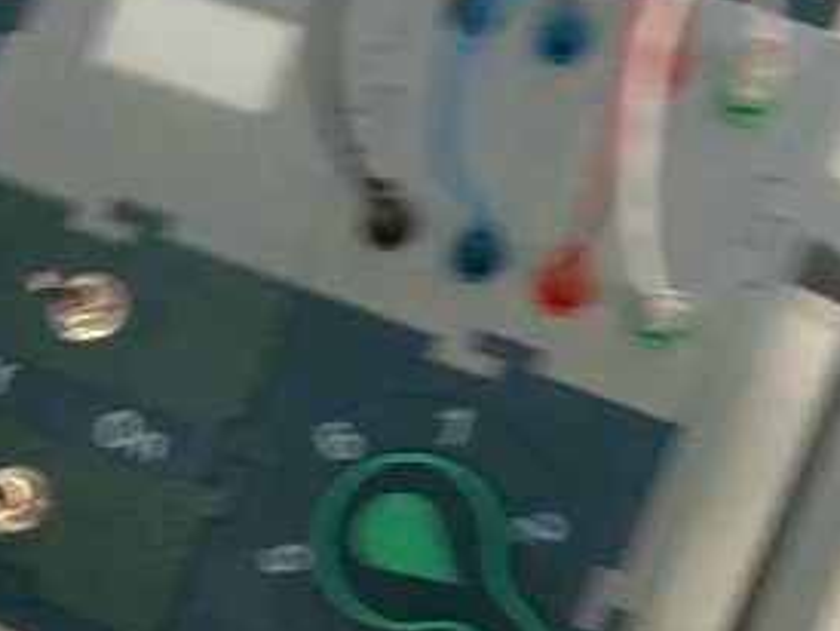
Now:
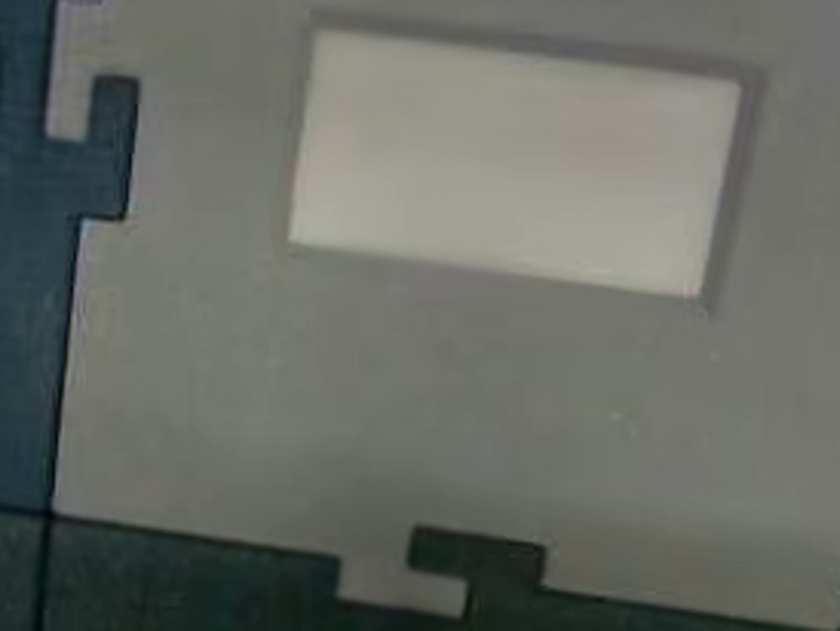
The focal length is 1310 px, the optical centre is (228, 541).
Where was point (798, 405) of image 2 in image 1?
[296, 171]
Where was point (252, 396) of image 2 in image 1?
[59, 123]
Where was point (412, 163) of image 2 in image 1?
[152, 32]
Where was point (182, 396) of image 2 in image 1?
[28, 117]
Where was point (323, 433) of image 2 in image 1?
[86, 145]
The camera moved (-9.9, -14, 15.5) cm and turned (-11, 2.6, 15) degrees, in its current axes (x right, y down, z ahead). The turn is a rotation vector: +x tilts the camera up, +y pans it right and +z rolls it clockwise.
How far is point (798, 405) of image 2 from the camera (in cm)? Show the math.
Same point in image 1: (296, 171)
Lens distortion: small
Without the rotation = (296, 171) rotated by (11, -2.6, -15) degrees = (100, -115)
Parallax in x = 100 - 798 = -698 px
Pixels from centre = 100 - 228 = -128 px
Depth = (focal length · move right - pixels from centre · move ahead) / parallax = (1310 · (-9.9) - (-128) · 15.5) / (-698) = (-12969 - (-1984)) / (-698) = -10985 / (-698) = 15.7 cm
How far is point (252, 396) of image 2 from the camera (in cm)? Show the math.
Same point in image 1: (59, 123)
Lens distortion: small
Without the rotation = (59, 123) rotated by (11, -2.6, -15) degrees = (-165, -104)
Parallax in y = -104 - 396 = -500 px
Pixels from centre = -104 - 541 = -645 px
Depth = (focal length · move down - pixels from centre · move ahead) / parallax = (1310 · (-14) - (-645) · 15.5) / (-500) = (-18340 - (-9997.5)) / (-500) = -8342.5 / (-500) = 16.7 cm
